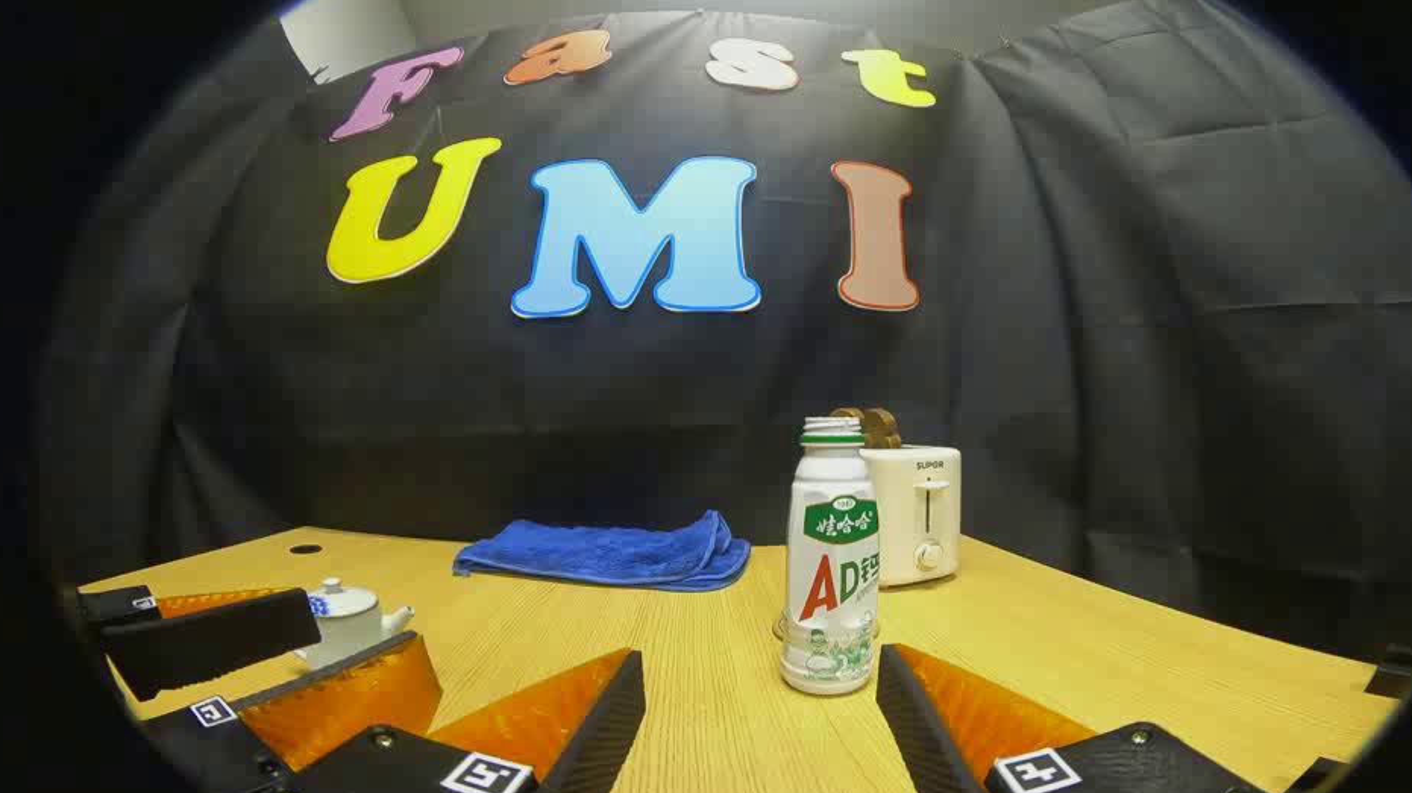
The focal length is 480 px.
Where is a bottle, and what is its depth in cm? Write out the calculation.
Location: (825, 623)
Endpoints: (787, 553), (879, 558)
Span in the image = √((879 − 787)² + (558 − 553)²) = 92 px
Actual span ≈ 5.5 cm
Distance = focal length × actual span / span in the image = 480 × 5.5 / 92 = 28.7 cm
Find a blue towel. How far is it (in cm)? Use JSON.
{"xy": [690, 560], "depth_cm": 52.5}
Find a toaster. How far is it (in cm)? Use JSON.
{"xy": [919, 469], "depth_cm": 47.2}
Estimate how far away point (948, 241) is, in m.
0.73
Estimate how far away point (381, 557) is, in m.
0.51
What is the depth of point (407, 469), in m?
0.60
